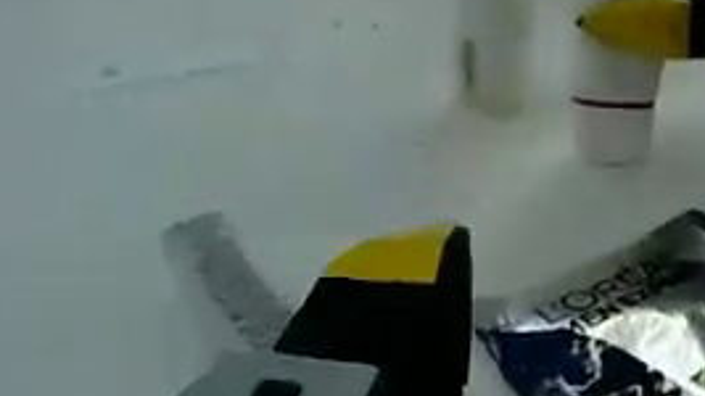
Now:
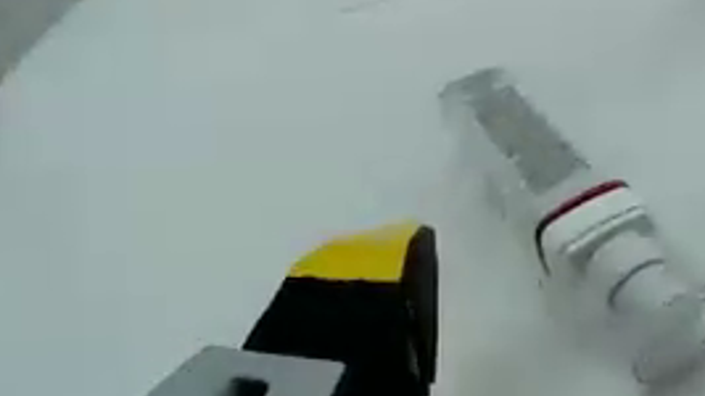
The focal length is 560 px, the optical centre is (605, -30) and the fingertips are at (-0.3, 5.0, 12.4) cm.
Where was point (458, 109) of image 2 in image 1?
[180, 255]
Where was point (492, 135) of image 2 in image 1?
[215, 293]
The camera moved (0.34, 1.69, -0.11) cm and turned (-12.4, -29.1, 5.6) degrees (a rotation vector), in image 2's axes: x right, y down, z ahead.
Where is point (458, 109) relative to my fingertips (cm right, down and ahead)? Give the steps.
Same point in image 1: (180, 255)
Lens distortion: too large to triangulate
Depth ≈ 17.2 cm
Right of the camera ≈ -4.8 cm
Down from the camera ≈ 4.5 cm
From the fingertips = (right, down, depth) − fingertips = (-4.8, 4.5, 17.2) − (-0.3, 5.0, 12.4) = (-4.5, -0.5, 4.8) cm
Between the fingers? no
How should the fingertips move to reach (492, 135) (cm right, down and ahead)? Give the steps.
Same point in image 1: (215, 293)
Lens distortion: too large to triangulate
Depth ≈ 15.6 cm
Right of the camera ≈ -3.3 cm
Down from the camera ≈ 4.8 cm
From the fingertips = (right, down, depth) − fingertips = (-3.3, 4.8, 15.6) − (-0.3, 5.0, 12.4) = (-3.0, -0.2, 3.2) cm
Between the fingers? no
